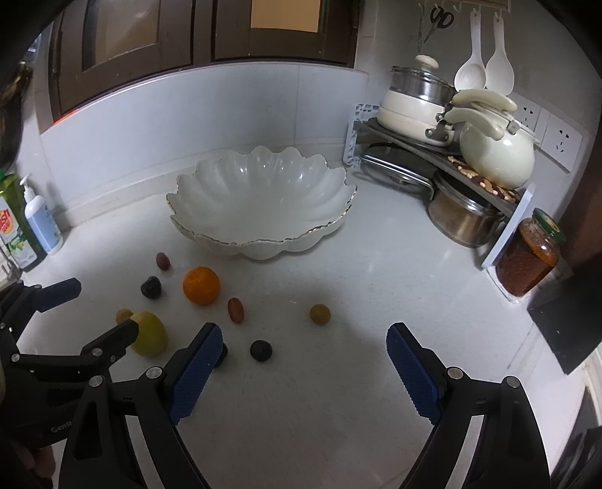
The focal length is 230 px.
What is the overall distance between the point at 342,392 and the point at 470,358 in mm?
173

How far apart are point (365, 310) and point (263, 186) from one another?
0.293 m

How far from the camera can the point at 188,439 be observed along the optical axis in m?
0.146

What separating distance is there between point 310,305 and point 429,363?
0.649 ft

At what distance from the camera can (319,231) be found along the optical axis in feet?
0.847

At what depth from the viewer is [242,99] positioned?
37.7cm

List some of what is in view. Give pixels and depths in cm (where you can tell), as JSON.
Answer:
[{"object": "small olive fruit", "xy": [320, 314], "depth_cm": 24.0}, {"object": "dark berry", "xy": [261, 350], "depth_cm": 21.1}, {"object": "corner rack", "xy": [453, 165], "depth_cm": 31.8}, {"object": "jar", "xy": [526, 259]}, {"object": "white scalloped bowl", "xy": [259, 246], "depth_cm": 23.8}, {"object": "yellow-green fruit", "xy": [150, 334], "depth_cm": 18.4}]

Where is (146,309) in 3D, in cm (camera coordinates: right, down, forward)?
(-19.9, 6.4, 23.8)

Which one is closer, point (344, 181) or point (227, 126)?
point (344, 181)

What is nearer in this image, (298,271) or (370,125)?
(298,271)

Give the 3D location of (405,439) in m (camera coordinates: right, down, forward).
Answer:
(0.099, 0.177, 0.158)

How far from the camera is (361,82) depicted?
17.07 inches

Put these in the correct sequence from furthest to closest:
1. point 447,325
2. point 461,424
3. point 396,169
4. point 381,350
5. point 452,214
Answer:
1. point 396,169
2. point 452,214
3. point 447,325
4. point 381,350
5. point 461,424

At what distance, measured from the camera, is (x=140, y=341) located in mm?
177

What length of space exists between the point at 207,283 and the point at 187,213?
135mm

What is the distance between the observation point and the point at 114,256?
0.290 m

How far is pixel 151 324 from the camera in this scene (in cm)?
19.0

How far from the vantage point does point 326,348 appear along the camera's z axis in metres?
0.229
